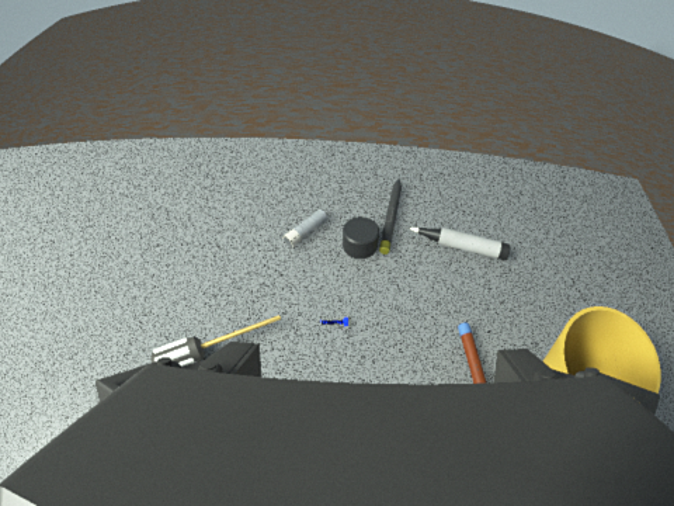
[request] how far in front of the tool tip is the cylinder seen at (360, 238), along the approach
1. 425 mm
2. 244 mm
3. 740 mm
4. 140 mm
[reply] 2. 244 mm
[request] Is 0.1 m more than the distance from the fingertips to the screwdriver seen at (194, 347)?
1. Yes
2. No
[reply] 2. No
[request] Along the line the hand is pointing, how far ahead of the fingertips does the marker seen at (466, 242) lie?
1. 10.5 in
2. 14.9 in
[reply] 1. 10.5 in
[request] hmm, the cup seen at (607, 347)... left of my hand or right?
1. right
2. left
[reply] 1. right
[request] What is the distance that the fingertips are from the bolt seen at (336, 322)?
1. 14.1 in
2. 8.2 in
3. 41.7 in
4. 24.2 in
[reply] 2. 8.2 in
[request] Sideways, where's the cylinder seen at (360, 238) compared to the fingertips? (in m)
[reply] left: 0.019 m
